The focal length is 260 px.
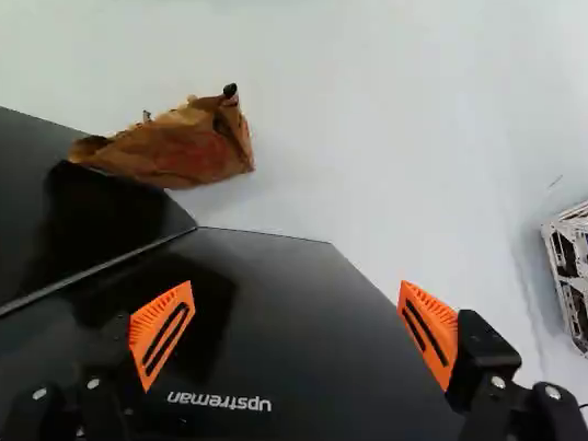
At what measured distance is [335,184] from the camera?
0.920 meters

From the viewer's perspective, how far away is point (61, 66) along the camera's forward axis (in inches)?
31.91

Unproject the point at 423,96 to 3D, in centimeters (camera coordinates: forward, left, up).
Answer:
(91.1, -44.1, 42.0)

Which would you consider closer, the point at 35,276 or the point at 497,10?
the point at 35,276

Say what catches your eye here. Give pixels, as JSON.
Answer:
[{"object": "black panel", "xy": [294, 340]}]

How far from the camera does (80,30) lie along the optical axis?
80.4cm

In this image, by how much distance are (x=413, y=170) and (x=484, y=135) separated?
287mm

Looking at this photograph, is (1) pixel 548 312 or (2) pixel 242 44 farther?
(1) pixel 548 312

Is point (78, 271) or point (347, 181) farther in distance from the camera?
point (347, 181)

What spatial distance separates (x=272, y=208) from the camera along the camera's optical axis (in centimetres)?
91.2

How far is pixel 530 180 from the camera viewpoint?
0.978 m

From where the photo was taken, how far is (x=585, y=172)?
3.251ft

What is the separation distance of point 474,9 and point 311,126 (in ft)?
2.228

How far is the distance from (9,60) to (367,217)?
4.126 ft

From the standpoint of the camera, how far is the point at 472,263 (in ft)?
3.268

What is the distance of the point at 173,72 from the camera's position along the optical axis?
83.9 cm

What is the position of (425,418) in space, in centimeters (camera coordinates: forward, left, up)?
(17.3, -9.1, -13.7)

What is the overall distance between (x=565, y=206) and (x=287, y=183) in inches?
42.74
